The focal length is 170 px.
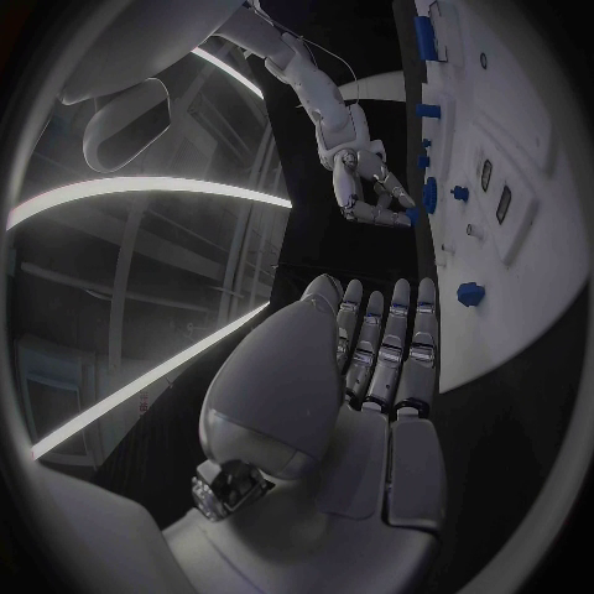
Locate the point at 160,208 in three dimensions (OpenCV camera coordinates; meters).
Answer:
(-1.730, -0.890, 1.533)

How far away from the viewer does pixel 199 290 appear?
2132 millimetres

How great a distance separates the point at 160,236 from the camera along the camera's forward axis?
160.4 cm

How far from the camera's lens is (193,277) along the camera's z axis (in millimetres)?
2042

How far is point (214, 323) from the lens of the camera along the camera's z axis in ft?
7.659

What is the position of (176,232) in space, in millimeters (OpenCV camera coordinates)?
(-1608, -690, 1767)

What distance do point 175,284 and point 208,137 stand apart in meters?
1.671

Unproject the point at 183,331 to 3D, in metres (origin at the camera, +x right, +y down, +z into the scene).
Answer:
(-1.617, 0.367, 1.987)

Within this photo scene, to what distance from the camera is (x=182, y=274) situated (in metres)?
1.912

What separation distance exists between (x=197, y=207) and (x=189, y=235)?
13.23 inches

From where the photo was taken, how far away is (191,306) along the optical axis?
6.745 ft

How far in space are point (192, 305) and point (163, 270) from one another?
21.83 inches

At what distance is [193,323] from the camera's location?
2.097 meters

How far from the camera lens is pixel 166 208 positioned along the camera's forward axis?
1.599 metres

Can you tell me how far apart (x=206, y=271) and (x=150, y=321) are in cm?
95.5

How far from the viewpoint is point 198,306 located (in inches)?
83.94

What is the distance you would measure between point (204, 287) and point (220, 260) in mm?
407

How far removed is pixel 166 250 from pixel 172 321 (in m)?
0.754
